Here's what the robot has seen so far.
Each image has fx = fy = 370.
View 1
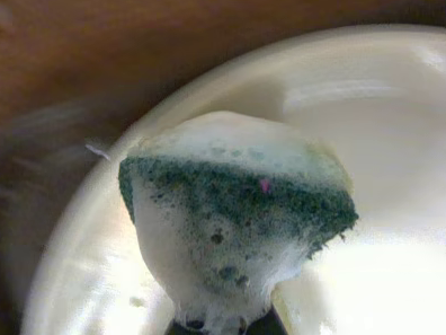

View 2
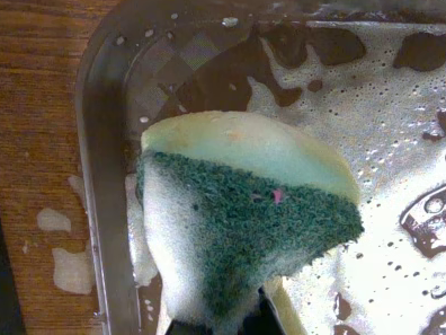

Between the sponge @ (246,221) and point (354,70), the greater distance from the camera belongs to point (354,70).
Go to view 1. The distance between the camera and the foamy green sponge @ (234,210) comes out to 2.9 inches.
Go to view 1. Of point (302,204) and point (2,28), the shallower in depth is point (302,204).
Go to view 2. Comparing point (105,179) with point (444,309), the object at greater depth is point (444,309).
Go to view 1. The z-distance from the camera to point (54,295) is 4.3 inches.
